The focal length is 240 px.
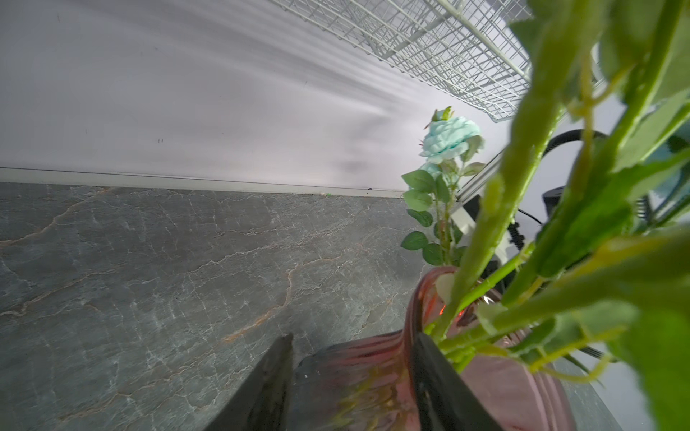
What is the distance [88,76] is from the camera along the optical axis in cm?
23.1

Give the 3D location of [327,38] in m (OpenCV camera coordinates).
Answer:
(-0.025, -0.199, 0.296)

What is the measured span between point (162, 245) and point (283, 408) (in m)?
0.272

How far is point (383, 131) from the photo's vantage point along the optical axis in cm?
45.0

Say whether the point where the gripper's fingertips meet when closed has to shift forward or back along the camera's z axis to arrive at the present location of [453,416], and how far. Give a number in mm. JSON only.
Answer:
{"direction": "back", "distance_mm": 34}

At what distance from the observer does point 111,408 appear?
18.8cm

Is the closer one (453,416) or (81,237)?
(453,416)

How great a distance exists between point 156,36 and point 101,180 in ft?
0.544

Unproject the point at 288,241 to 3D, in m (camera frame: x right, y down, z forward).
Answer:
(-0.087, 0.039, 0.356)

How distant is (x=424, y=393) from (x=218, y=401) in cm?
22.4

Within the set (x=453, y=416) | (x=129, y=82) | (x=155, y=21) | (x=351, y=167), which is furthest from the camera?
(x=351, y=167)

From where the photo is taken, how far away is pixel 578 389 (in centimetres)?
50.1

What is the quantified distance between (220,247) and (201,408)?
0.503 ft

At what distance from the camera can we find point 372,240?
0.449 metres

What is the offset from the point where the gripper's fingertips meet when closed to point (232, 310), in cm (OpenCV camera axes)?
(-12.7, 5.1, 17.3)

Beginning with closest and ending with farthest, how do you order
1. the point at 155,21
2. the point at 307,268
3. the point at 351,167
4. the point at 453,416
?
the point at 453,416, the point at 155,21, the point at 307,268, the point at 351,167

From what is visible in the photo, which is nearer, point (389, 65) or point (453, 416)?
point (453, 416)

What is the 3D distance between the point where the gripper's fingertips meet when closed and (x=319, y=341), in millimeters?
224

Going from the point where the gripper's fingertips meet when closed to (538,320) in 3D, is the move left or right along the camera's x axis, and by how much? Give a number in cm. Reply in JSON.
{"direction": "right", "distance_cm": 5.7}

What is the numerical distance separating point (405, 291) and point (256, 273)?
0.817 ft

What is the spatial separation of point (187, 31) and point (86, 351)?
0.282m

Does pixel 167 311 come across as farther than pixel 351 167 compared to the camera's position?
No

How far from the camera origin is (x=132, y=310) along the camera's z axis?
0.227 meters

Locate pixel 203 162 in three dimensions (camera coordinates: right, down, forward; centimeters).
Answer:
(-20.5, -6.7, 34.4)

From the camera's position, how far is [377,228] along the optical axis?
0.477m

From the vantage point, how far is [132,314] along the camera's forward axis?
225 millimetres

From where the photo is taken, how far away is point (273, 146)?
1.228 ft
